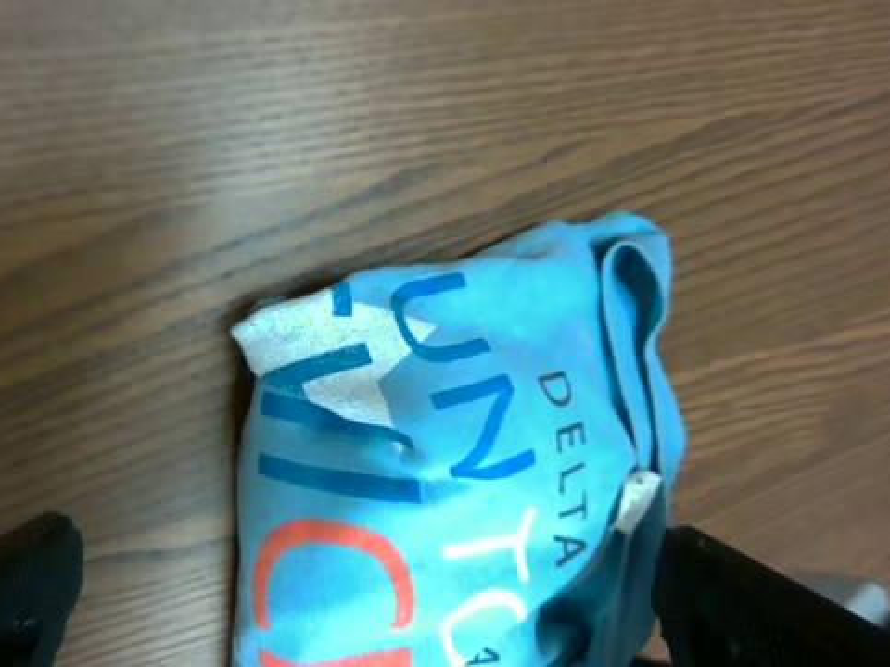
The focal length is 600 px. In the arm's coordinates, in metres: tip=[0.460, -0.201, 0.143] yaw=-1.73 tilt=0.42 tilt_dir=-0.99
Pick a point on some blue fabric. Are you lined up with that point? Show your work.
Blue fabric: at (466, 441)
Spot straight below the gripper: (261, 378)
Gap right in the image ≈ 0.060 m
Gap up in the image ≈ -0.017 m
Image right, in the arm's axes = (cos(yaw), sin(yaw)) = (cos(-1.73), sin(-1.73)) = (-0.159, -0.987)
Image up, in the arm's axes = (-sin(yaw), cos(yaw)) = (0.987, -0.159)
Move = gap right × image right + gap up × image up = 0.060 × (-0.159, -0.987) + (-0.017) × (0.987, -0.159) = (-0.026, -0.057) m
Goal = tip + move = (0.460, -0.201) + (-0.026, -0.057) = (0.434, -0.258) m
Distance to move = √((-0.026)² + (-0.057)²) = 0.063 m
Lined up (within 0.02 m)? 0.063 ≥ 0.02, so no
